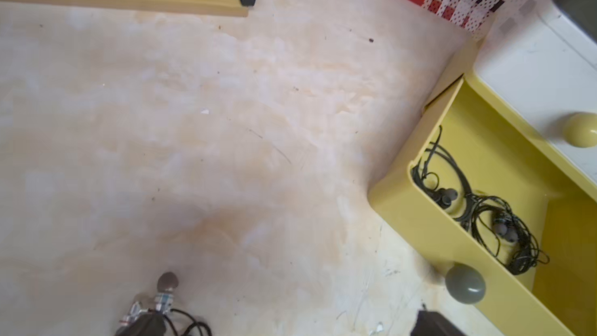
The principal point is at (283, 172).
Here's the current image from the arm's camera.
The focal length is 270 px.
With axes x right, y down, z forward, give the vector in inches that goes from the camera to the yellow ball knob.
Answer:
9.9, -1.4, 9.0
